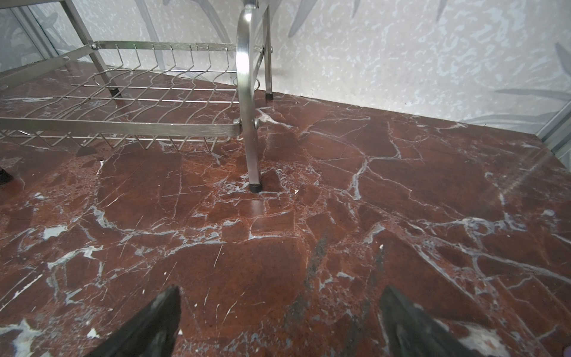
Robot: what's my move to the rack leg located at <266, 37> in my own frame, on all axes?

Estimate: 0.6 inches to the left, 5.3 inches up and 13.1 inches forward.

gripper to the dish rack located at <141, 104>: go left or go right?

I'm going with left.

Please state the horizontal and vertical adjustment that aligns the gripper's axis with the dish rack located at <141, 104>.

To line the gripper up with the dish rack located at <141, 104> in its own frame, it should move 10.1 inches to the left and 1.4 inches up.

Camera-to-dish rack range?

Depth: 15.2 inches.

